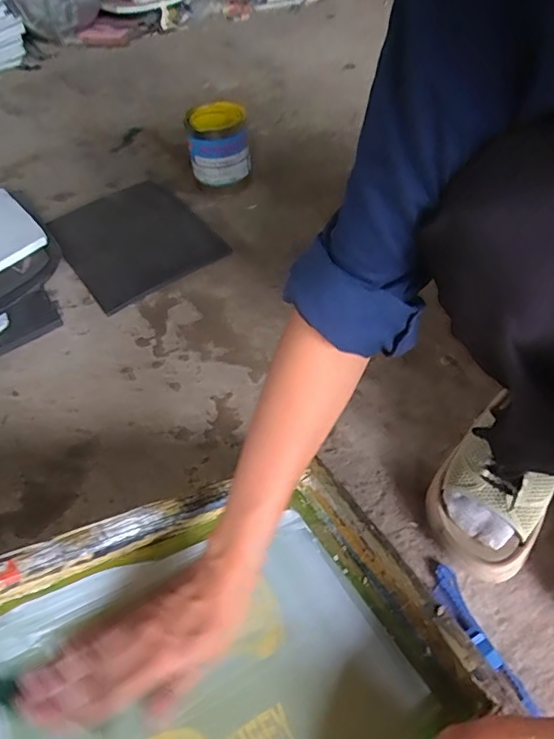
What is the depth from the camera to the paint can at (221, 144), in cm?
95.3
